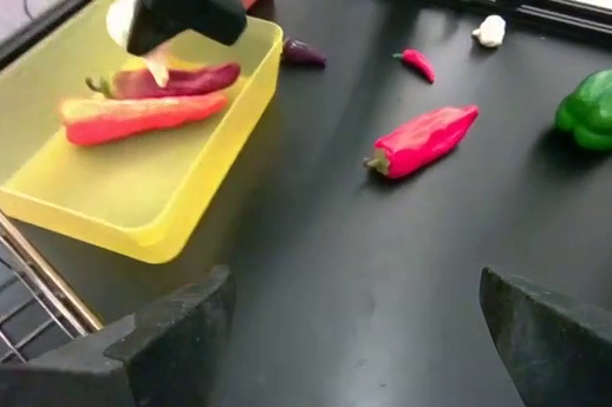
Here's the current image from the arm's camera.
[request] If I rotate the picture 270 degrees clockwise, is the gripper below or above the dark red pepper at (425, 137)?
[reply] Below.
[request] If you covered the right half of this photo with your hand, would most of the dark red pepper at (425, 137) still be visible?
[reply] No.
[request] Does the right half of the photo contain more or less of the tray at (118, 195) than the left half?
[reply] Less.
